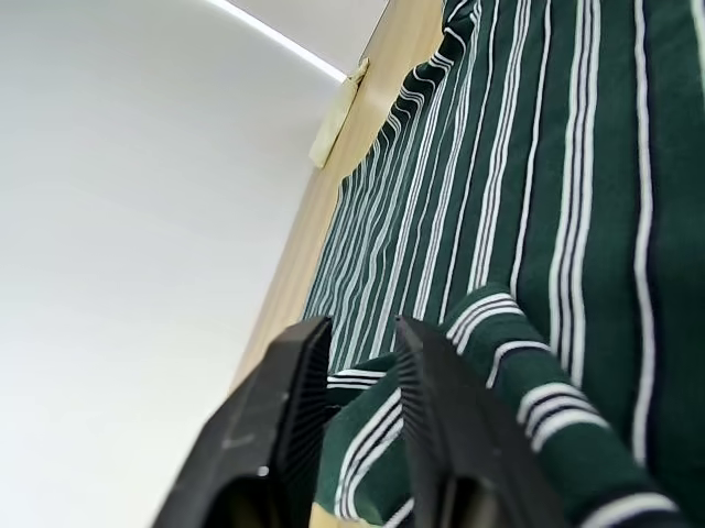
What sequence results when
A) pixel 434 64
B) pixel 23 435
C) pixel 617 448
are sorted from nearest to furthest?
pixel 617 448 → pixel 434 64 → pixel 23 435

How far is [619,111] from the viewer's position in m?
0.11

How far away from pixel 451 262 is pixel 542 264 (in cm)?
5.1

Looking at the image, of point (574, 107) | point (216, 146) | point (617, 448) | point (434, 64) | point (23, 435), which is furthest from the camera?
point (216, 146)

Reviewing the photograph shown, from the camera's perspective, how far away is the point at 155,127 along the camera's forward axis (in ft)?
2.21

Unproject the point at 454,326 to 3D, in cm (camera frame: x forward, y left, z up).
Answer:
(10.8, -3.1, -1.3)

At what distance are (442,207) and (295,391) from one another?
157mm

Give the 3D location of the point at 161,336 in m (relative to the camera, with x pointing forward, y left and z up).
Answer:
(0.606, 0.357, -0.093)

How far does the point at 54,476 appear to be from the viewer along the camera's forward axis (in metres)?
0.50

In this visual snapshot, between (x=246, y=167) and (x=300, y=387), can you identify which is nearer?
(x=300, y=387)

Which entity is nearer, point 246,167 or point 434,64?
point 434,64

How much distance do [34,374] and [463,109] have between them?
0.69 meters

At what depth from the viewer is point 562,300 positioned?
0.10 m

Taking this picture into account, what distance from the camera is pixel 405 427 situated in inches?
3.20

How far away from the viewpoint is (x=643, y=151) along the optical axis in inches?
3.96

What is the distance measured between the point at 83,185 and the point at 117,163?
0.235 ft

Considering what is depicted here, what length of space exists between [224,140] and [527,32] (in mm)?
694

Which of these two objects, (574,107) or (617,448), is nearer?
(617,448)

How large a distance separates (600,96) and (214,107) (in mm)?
801

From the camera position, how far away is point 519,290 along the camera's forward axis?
119 mm

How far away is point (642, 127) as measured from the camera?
0.10 metres

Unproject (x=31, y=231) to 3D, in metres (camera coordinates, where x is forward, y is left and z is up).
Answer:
(0.546, 0.540, 0.088)

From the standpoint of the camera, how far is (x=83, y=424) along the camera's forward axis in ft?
1.74
